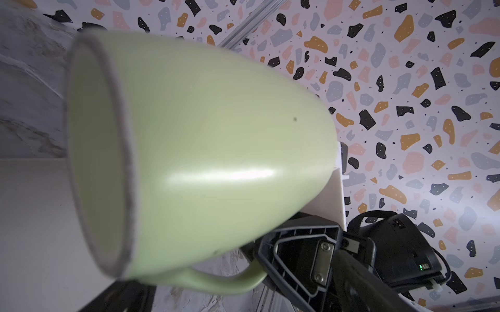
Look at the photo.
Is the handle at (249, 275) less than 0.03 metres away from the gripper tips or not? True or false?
true
